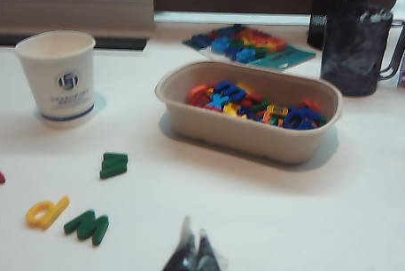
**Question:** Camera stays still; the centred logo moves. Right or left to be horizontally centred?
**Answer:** right

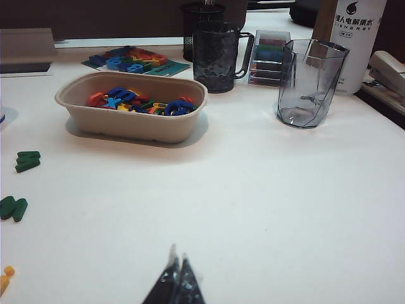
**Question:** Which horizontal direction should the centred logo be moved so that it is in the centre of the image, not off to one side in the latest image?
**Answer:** left

